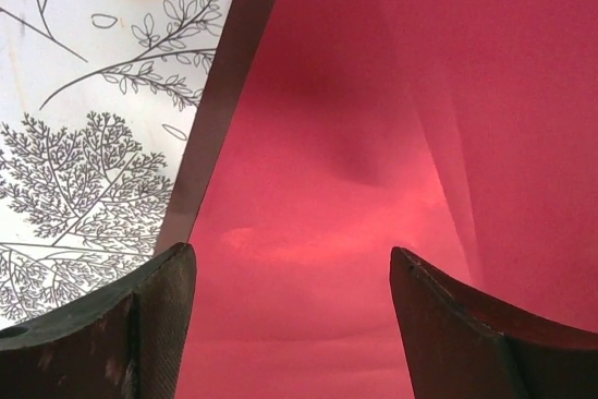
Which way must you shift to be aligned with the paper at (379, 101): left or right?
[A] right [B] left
A
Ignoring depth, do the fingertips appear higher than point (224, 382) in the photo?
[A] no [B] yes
B
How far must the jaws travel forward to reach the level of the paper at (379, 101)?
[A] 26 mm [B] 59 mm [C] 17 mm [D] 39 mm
D
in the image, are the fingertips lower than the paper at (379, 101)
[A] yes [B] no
A
